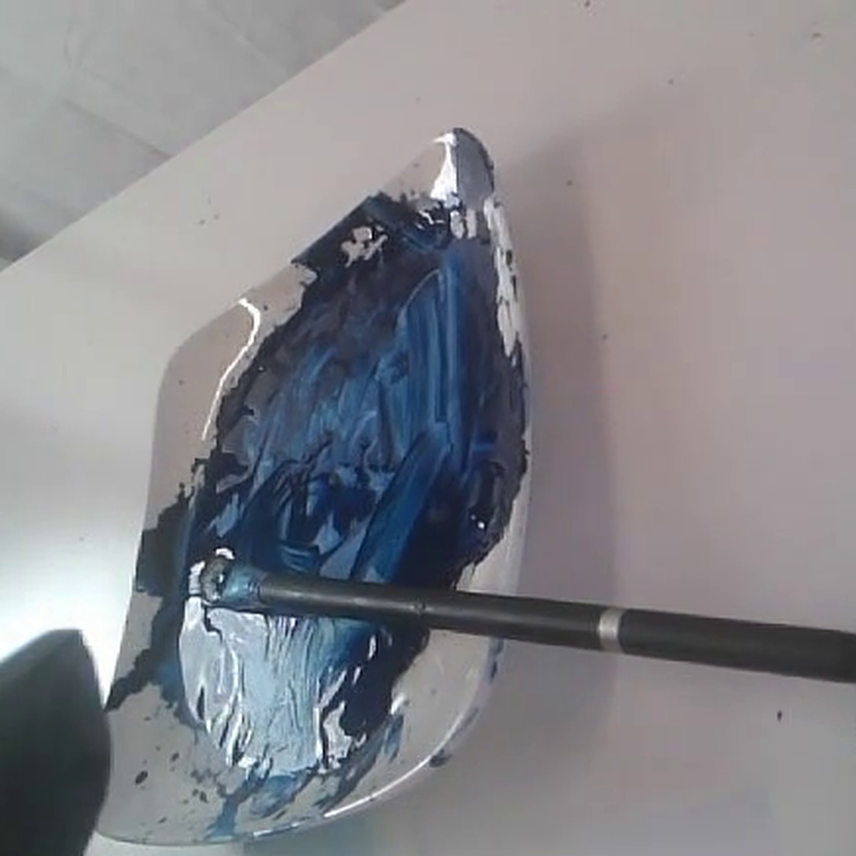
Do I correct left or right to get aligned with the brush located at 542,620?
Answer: right
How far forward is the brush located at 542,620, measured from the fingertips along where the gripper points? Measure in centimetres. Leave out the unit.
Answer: 8.7
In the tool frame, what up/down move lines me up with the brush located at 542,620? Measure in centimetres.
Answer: 4.2 down
